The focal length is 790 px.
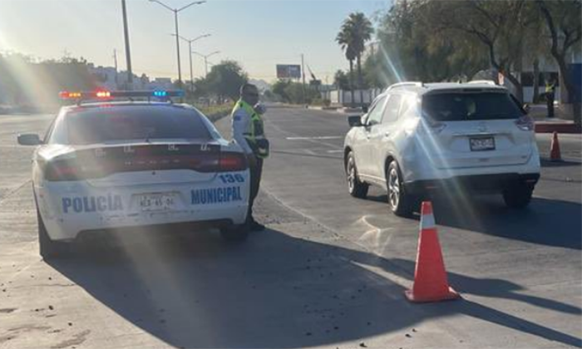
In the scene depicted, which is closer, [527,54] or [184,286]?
[184,286]

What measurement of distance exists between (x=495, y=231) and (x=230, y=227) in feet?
9.83

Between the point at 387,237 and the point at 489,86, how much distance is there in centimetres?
274

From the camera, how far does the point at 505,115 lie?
33.0 ft

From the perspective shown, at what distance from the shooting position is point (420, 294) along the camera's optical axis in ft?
19.8

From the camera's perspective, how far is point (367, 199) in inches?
476

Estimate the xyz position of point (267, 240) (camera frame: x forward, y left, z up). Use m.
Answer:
(8.87, 0.26, -0.74)

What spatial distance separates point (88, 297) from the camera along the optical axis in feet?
21.5

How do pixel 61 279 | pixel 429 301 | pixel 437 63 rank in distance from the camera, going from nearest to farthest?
pixel 429 301, pixel 61 279, pixel 437 63

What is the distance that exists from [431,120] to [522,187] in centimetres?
155

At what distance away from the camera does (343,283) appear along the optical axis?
6746 millimetres

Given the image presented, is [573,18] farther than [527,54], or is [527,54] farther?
[527,54]

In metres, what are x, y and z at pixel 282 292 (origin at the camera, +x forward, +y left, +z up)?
(6.50, 0.07, -0.97)

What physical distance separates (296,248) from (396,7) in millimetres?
27015

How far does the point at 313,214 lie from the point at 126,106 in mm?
3066

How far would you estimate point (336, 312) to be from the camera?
232 inches

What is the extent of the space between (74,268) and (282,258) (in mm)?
2005

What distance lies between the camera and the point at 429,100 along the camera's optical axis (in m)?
10.0

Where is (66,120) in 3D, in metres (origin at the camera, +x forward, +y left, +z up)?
(8.41, 2.38, 0.58)

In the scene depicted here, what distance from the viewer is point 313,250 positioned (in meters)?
8.17

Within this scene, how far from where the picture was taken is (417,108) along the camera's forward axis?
1005 cm

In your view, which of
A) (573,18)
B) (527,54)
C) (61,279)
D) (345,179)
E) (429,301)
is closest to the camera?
(429,301)
